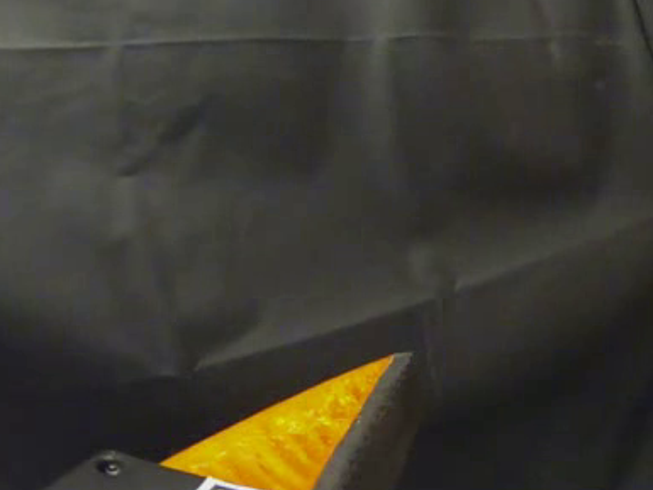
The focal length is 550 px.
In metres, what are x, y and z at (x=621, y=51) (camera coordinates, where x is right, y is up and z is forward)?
(0.575, 0.431, 0.891)

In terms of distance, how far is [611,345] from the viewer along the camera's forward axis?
869 millimetres

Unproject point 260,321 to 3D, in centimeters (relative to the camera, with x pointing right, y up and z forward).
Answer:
(-7.5, -9.4, 58.4)

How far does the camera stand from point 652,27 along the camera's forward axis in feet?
2.982

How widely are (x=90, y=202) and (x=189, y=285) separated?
0.438 feet

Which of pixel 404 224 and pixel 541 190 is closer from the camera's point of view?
pixel 404 224

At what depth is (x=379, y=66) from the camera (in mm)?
656

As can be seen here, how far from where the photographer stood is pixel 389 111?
664mm

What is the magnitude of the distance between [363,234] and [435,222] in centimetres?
10.9

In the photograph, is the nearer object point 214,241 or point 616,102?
point 214,241

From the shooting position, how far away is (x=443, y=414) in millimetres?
726

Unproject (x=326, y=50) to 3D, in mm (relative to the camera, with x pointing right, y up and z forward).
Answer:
(-9, 262, 621)

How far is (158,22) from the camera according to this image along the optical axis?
52.8 cm

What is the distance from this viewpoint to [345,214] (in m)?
0.635

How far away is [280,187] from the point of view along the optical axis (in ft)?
1.968

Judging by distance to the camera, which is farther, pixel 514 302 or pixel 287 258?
pixel 514 302

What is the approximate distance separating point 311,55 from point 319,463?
1.920 ft

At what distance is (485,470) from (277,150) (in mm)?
658

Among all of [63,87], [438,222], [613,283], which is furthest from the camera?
[613,283]

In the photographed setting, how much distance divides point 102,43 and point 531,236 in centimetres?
64.7

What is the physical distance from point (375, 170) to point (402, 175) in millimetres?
41

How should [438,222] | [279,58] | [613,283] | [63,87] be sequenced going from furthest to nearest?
1. [613,283]
2. [438,222]
3. [279,58]
4. [63,87]

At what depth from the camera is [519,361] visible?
2.522 feet
